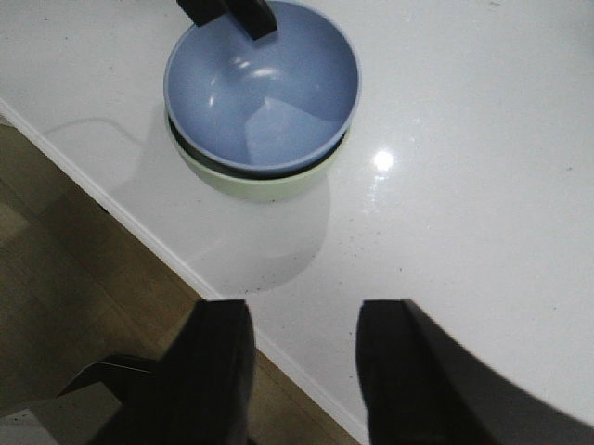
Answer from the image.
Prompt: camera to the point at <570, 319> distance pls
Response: 12.8 inches from the camera.

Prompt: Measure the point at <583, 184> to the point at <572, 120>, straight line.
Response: approx 2.5 inches

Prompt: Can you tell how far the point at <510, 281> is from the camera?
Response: Maybe 13.3 inches.

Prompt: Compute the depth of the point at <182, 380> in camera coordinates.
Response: Close to 3.1 inches.

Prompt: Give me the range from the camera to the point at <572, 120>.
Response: About 15.6 inches.

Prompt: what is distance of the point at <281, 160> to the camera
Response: It's 13.4 inches away.

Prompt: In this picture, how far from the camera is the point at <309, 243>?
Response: Somewhere near 13.9 inches.

